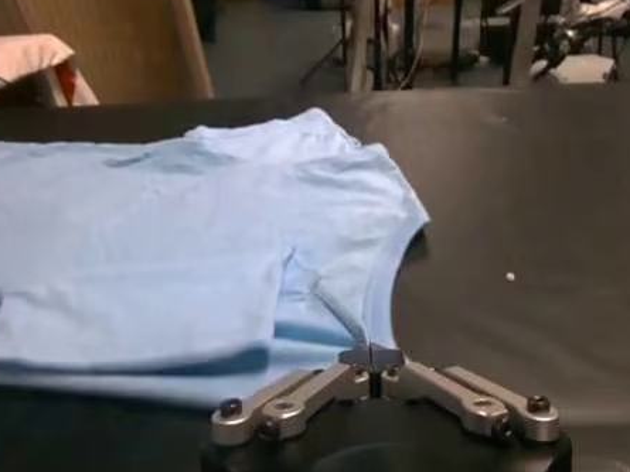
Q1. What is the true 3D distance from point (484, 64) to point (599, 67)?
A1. The distance is about 1.09 m.

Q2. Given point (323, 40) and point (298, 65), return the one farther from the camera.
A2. That's point (323, 40).

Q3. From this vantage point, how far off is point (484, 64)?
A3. 3.41 m or so.

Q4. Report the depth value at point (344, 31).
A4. It's about 3.27 m away.

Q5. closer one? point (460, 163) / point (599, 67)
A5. Should be point (460, 163).

